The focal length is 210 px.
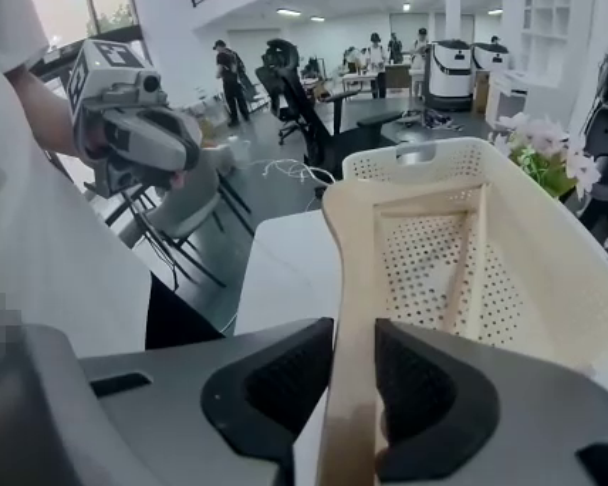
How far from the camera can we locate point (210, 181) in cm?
113.6

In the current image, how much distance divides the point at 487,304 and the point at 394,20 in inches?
213.99

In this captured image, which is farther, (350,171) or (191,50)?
(191,50)

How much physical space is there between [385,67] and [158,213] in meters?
4.53

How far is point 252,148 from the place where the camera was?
9.730 ft

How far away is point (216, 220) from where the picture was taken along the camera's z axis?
1.72 meters

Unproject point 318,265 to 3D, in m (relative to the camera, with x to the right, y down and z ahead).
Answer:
(0.026, 0.040, 0.388)

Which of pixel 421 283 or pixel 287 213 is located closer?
pixel 421 283

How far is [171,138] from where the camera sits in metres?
0.16

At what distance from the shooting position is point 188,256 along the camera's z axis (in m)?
1.24

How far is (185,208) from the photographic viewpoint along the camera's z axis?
1.06 meters

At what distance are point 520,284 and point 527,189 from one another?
14.6 centimetres

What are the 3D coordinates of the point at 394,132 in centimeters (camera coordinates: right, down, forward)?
(106.1, -135.0, 223.0)

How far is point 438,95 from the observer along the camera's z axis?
7.493ft

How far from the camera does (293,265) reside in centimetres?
40.6

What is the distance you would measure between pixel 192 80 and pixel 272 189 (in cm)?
402.5

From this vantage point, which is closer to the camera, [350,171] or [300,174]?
[350,171]

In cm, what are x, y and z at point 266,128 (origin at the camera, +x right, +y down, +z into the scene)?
(-72.4, -195.1, 346.9)

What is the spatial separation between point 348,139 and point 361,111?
2.47 metres

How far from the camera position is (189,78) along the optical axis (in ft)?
12.24

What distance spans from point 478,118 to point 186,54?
5668mm

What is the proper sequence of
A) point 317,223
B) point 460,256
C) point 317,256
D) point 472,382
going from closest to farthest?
point 472,382 → point 460,256 → point 317,256 → point 317,223

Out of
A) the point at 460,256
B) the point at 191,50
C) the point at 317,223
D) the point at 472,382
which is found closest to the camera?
the point at 472,382
